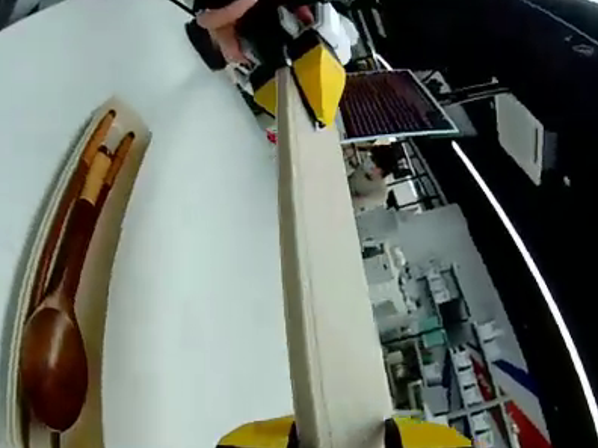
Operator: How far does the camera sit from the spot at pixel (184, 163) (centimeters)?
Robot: roughly 31.7 centimeters
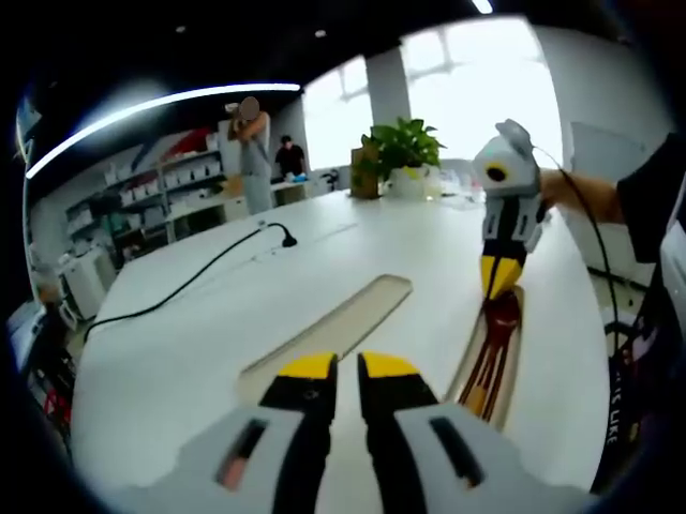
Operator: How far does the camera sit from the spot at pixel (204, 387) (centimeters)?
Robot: roughly 15.4 centimeters
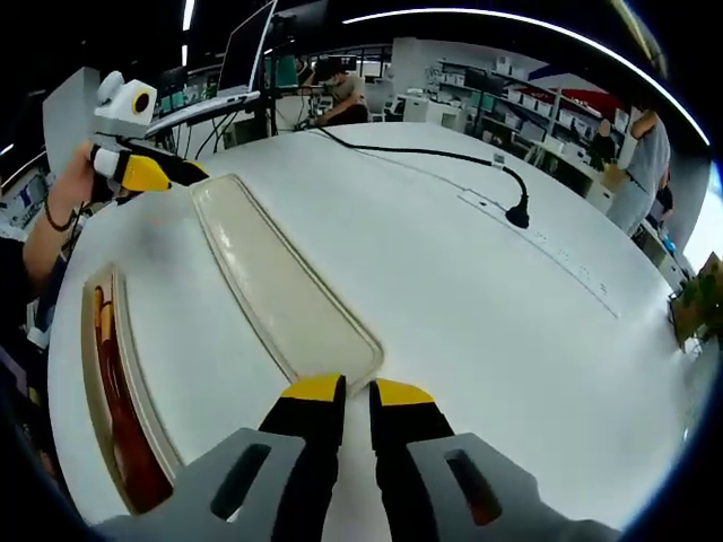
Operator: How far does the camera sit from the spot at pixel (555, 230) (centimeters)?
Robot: roughly 27.8 centimeters
